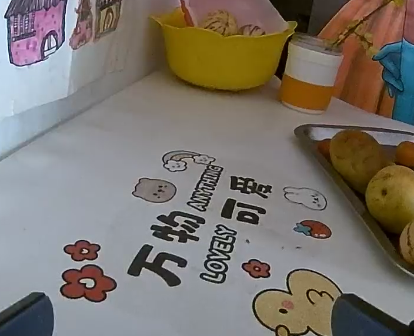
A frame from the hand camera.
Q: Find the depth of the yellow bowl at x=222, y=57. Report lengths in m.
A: 0.58 meters
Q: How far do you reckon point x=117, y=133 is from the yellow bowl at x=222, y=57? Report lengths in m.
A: 0.22 meters
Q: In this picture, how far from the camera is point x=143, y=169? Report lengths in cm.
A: 37 centimeters
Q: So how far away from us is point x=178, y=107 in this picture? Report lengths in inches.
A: 21 inches
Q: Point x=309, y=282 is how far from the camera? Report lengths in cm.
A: 26 centimeters
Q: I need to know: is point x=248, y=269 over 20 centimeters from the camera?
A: Yes
